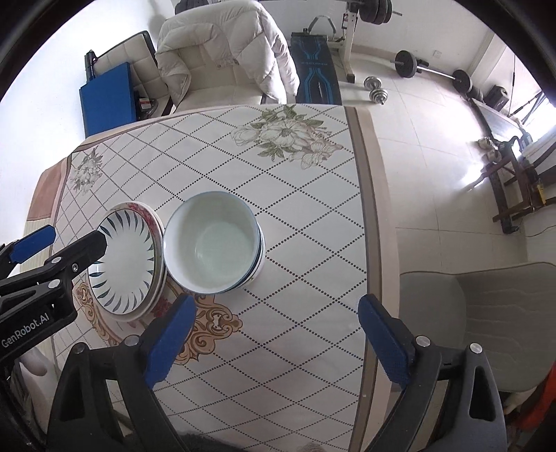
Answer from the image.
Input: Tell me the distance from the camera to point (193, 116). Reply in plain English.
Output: Measured from the camera, point (193, 116) is 38.1 cm away.
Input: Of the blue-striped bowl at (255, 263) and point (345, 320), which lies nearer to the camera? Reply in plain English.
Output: In this photo, of the blue-striped bowl at (255, 263) and point (345, 320), the one closer to the camera is the blue-striped bowl at (255, 263).
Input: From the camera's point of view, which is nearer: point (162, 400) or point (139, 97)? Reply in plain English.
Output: When point (162, 400) and point (139, 97) are compared by distance to the camera, the closer is point (162, 400).
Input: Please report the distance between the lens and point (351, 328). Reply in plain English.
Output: By my estimate, point (351, 328) is 27.6 cm from the camera.
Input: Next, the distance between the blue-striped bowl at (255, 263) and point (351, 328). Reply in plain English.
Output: Taking depth into account, the blue-striped bowl at (255, 263) and point (351, 328) are 17.1 cm apart.
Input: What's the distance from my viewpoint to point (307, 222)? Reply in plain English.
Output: Seen from the camera, point (307, 222) lies at a depth of 31.4 cm.
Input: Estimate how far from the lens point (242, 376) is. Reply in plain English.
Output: In camera coordinates, point (242, 376) has a depth of 27.1 cm.
